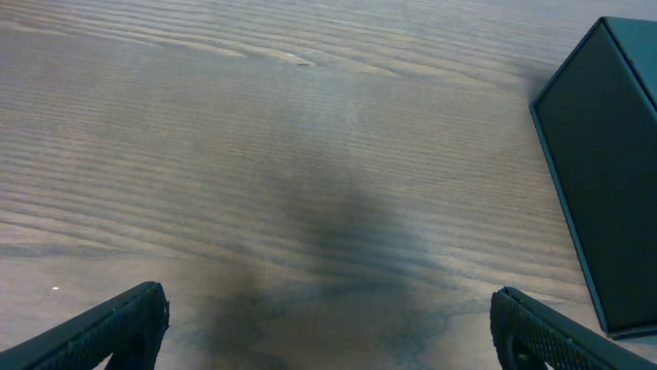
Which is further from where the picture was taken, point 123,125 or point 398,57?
point 398,57

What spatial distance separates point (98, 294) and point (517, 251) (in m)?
0.248

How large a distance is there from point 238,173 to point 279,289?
8.4 centimetres

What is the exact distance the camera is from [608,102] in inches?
7.71

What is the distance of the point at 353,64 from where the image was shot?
0.961ft

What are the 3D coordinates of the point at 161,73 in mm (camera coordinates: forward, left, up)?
(271, 139, 92)

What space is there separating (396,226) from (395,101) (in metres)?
0.113

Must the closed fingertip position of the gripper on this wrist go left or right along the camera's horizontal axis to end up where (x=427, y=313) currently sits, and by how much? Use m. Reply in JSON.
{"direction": "right", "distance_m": 0.055}

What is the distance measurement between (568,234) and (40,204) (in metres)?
0.339

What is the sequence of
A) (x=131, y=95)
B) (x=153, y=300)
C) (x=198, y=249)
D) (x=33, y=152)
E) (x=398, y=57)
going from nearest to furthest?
(x=153, y=300), (x=198, y=249), (x=33, y=152), (x=131, y=95), (x=398, y=57)

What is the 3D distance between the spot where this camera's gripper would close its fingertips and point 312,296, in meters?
0.097

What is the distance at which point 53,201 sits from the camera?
206 mm

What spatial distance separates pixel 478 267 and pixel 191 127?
217mm

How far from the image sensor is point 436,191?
9.04 inches

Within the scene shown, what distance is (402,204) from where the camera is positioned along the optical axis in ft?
0.730

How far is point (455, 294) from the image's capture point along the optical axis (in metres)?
0.193

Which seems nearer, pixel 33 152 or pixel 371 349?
pixel 371 349

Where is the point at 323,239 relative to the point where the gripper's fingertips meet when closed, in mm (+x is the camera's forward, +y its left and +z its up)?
(110, 4, 0)

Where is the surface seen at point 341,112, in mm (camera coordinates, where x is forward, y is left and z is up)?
(262, -7, 57)

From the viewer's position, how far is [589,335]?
66 millimetres

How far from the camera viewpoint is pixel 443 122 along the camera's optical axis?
263 millimetres

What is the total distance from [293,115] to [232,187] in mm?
75

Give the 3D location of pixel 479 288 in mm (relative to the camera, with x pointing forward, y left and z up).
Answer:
(196, -88, -61)

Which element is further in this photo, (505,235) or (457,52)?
(457,52)

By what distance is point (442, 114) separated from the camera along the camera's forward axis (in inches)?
10.55

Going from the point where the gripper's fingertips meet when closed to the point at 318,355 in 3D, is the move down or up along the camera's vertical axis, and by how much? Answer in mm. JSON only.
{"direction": "down", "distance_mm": 54}

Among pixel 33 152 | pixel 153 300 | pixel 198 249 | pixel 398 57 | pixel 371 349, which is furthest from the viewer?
pixel 398 57
